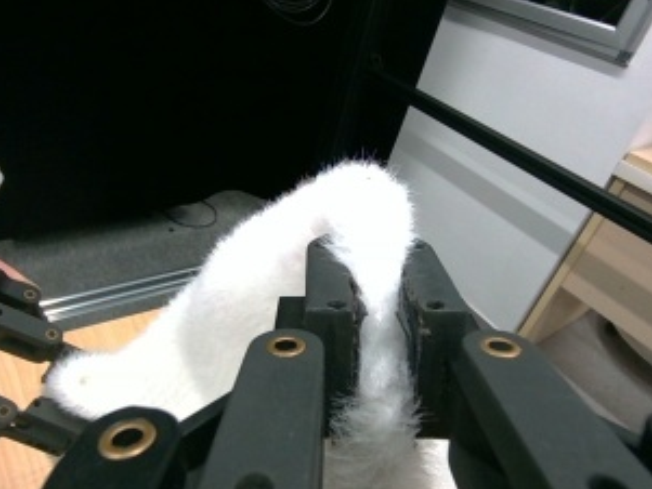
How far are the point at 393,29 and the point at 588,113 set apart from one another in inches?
21.57

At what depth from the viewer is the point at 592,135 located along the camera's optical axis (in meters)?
1.176

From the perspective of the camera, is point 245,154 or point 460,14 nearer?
point 460,14

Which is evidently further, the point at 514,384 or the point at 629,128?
the point at 629,128

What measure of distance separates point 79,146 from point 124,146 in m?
0.128

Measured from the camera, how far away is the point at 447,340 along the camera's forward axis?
0.260ft

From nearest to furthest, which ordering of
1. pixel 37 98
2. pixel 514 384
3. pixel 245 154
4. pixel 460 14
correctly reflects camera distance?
pixel 514 384 < pixel 37 98 < pixel 460 14 < pixel 245 154

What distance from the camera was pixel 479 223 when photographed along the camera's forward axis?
1496 mm

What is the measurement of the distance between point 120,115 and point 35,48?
27.6 cm

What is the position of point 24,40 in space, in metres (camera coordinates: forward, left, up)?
(1.122, 0.725, 0.494)

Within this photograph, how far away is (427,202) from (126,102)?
101.3cm

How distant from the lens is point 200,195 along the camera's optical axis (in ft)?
5.715

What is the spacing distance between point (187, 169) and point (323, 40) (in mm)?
634

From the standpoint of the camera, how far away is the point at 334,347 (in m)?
0.082

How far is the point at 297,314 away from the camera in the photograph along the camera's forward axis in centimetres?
9.1

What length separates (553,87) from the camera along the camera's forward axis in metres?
1.223

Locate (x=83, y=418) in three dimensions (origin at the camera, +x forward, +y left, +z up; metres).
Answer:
(0.200, 0.103, -0.074)

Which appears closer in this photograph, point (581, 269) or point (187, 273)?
point (581, 269)

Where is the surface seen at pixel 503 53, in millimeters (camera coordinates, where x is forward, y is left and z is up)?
(1307, -497, 537)

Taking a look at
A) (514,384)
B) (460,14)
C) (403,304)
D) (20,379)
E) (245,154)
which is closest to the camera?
(514,384)

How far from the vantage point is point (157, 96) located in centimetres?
139.7

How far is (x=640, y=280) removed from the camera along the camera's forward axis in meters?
1.191

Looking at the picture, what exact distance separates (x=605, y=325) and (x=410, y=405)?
203.3 cm
